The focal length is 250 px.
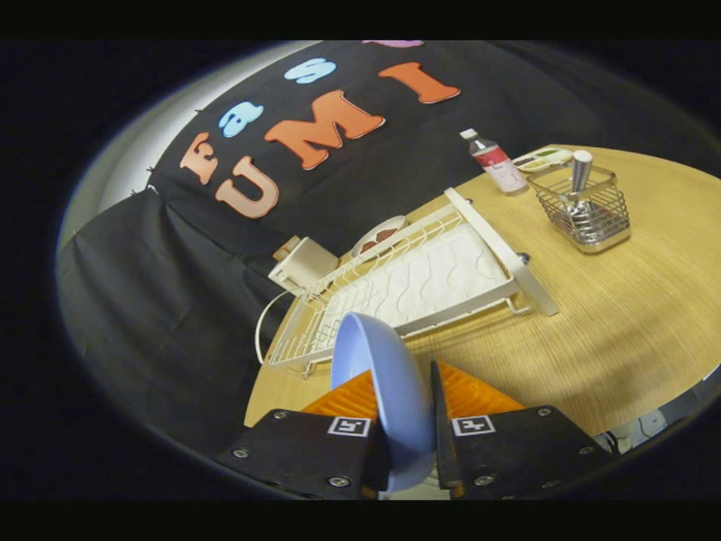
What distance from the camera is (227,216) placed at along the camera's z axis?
90.6 centimetres

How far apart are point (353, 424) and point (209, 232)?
116.0cm

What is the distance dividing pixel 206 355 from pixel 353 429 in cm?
103.9

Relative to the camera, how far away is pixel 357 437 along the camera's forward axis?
0.062m

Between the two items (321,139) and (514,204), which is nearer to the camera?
(514,204)

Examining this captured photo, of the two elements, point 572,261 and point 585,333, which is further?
point 572,261

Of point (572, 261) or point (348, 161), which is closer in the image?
point (572, 261)

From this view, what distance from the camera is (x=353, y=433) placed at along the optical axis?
6.5 cm

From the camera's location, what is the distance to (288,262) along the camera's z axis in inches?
24.80

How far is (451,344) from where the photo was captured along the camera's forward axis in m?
0.233

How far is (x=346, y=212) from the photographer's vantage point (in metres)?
0.823

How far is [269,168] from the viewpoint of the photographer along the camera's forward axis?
0.764 m

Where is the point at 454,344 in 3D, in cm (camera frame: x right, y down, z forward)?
(9.5, 8.8, 22.9)

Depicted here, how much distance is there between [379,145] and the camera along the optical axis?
2.187 ft

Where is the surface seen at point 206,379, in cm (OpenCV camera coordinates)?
(-64.2, 47.5, 74.5)

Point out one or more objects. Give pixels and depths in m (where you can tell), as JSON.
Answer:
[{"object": "plate", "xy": [382, 382]}, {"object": "small dish", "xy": [379, 237]}, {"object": "table", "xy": [631, 315]}, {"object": "spoon", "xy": [580, 179]}, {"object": "bottle", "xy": [494, 164], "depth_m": 0.367}, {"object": "rack", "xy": [413, 281]}]

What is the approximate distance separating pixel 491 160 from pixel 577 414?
1.506 ft

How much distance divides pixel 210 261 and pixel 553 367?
1.200m
